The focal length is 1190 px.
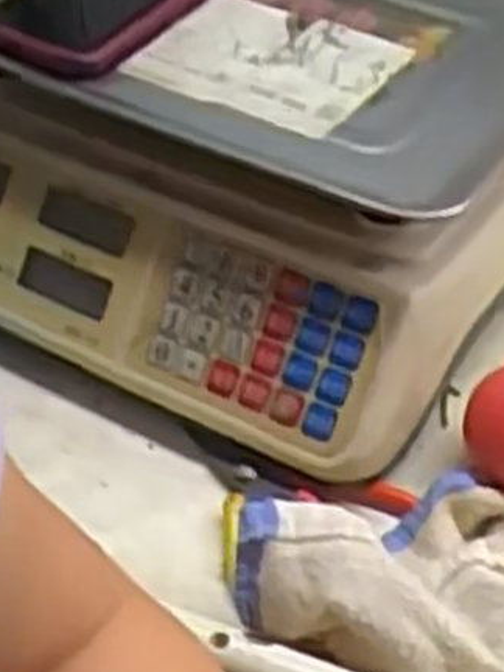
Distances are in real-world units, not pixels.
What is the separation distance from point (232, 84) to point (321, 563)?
28.6cm

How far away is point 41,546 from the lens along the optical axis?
0.383m

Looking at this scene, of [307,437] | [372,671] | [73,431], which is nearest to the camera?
[372,671]

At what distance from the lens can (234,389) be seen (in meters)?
0.579

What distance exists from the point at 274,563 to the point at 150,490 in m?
0.119

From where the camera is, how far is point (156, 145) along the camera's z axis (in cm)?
63.8

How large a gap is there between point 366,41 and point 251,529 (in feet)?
1.014

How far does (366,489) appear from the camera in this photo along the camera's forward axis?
1.803 ft

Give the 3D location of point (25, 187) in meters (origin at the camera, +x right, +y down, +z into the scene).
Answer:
(-0.119, -0.077, 0.660)

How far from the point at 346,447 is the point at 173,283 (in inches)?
4.91

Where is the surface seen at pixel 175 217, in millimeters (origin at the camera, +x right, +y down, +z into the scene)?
(-38, -58, 613)

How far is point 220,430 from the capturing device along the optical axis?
1.908 feet

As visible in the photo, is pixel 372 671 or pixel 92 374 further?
pixel 92 374

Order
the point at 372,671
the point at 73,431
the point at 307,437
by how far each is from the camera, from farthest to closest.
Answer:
the point at 73,431 > the point at 307,437 > the point at 372,671

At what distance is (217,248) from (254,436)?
3.70 inches

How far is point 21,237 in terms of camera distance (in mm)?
653

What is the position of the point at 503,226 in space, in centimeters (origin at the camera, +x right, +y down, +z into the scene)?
(11.8, -5.1, 56.2)

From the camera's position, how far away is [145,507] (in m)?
0.574

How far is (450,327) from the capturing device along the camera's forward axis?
55.7 centimetres

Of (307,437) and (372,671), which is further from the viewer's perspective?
(307,437)

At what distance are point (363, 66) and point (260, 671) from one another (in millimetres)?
338

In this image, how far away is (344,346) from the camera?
55.2cm

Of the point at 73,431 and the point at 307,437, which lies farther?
the point at 73,431
